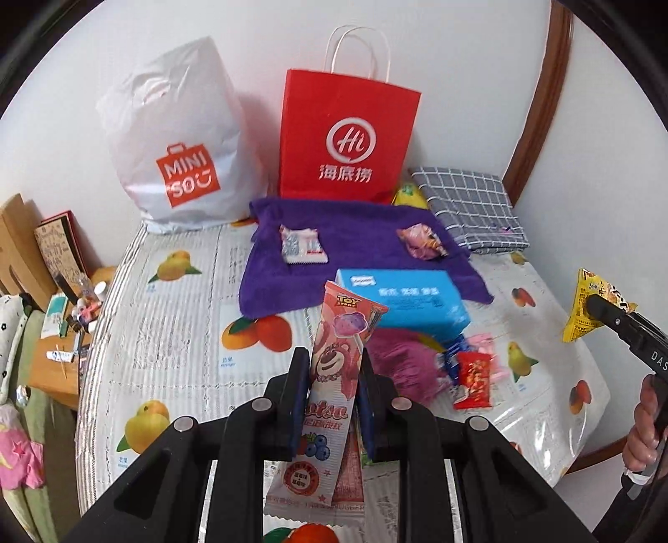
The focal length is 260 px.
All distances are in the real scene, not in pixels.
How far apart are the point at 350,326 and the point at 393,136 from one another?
403mm

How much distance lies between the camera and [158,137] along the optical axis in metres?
0.254

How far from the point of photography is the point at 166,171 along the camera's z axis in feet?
1.013

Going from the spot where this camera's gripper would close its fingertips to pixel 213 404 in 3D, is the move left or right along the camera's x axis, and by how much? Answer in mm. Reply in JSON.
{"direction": "left", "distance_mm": 116}

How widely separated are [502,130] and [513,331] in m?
0.564

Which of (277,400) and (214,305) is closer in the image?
(277,400)

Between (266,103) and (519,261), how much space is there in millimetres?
668

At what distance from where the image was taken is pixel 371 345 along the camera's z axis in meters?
0.241

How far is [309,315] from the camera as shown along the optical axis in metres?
0.317

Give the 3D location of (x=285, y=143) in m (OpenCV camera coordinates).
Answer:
(-0.070, -0.237, 0.365)

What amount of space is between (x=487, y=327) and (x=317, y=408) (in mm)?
358

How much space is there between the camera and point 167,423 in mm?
195

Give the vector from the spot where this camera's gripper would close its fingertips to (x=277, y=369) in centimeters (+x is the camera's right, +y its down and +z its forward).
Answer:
(-5.4, 4.9, 13.3)

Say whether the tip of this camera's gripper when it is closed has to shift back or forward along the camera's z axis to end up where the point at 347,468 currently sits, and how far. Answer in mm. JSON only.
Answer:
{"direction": "back", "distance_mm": 52}

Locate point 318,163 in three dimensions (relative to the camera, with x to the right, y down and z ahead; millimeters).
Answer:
(-17, -218, 404)

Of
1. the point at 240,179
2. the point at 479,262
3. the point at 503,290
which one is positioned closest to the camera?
the point at 240,179

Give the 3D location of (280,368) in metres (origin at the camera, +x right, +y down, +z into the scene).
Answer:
(-0.052, 0.083, 0.264)

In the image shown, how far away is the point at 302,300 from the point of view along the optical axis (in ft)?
1.040

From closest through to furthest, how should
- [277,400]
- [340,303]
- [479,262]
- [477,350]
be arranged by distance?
1. [277,400]
2. [340,303]
3. [477,350]
4. [479,262]

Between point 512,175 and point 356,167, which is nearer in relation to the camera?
point 356,167

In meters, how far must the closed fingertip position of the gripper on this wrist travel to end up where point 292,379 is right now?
0.044

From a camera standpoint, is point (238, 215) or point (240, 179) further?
point (238, 215)

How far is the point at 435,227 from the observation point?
46.8 cm

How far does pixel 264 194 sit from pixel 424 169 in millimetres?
370

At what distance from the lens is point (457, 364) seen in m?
0.271

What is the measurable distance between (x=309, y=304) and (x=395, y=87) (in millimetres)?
374

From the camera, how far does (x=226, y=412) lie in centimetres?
22.0
